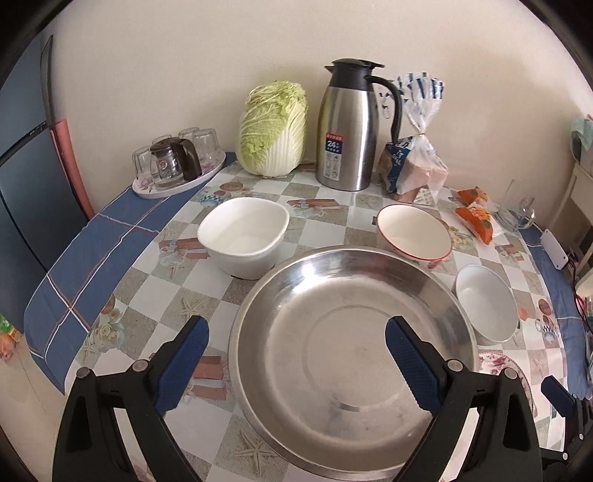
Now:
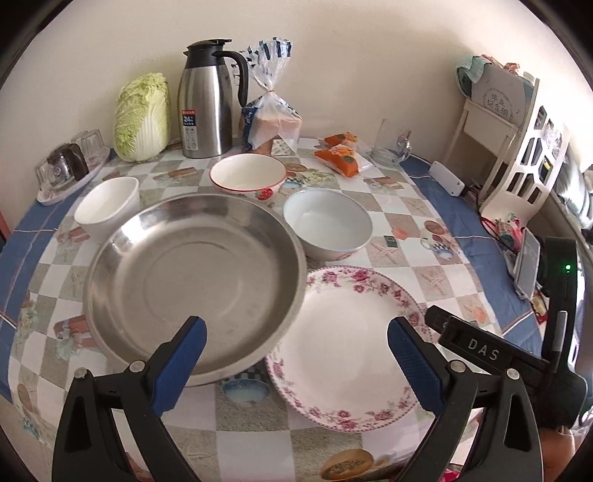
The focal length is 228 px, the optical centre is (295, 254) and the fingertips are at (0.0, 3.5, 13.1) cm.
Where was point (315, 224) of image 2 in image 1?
[470, 302]
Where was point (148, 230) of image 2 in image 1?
[309, 279]
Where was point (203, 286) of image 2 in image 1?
[377, 363]
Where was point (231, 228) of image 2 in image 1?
[401, 298]
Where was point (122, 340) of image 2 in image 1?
[275, 414]
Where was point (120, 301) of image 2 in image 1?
[271, 364]
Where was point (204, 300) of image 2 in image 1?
[378, 381]
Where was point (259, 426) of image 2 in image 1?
out of view
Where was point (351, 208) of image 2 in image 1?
[501, 290]
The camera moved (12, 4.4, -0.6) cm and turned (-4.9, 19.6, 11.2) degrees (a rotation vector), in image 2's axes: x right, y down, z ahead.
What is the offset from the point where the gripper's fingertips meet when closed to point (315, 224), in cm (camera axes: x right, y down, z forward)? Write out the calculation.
Match in image 1: (470, 302)
Lens distortion: too large to triangulate
Depth ≈ 31.1 cm
Right of the camera = (x - centre x) * depth / focal length = (315 - 295) * 31.1 / 228 = 2.7 cm
Down from the camera = (y - centre y) * depth / focal length = (224 - 254) * 31.1 / 228 = -4.1 cm
From the fingertips = (right, down, depth) - fingertips = (2.7, -4.1, 31.1) - (0.0, 3.5, 13.1) = (2.7, -7.6, 18.0) cm
Would the fingertips close on that exact spot? no
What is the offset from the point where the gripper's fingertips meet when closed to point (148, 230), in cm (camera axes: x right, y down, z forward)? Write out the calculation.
Match in image 1: (309, 279)
Lens distortion: too large to triangulate
Depth ≈ 24.7 cm
Right of the camera ≈ -18.9 cm
Down from the camera ≈ -3.2 cm
From the fingertips = (right, down, depth) - fingertips = (-18.9, -3.2, 24.7) - (0.0, 3.5, 13.1) = (-18.9, -6.7, 11.6) cm
Would the fingertips close on that exact spot? no
